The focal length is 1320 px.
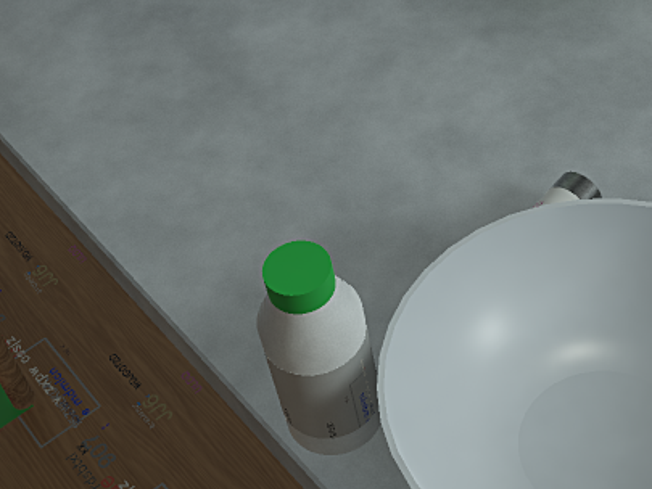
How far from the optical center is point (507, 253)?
63.7 centimetres

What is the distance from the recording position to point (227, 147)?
778 millimetres

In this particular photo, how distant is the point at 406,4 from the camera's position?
0.84m

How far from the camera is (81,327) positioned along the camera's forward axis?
1.65 meters

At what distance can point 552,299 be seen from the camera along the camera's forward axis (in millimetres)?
646

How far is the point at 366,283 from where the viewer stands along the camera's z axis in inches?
27.43

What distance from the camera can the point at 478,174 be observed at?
2.409 feet
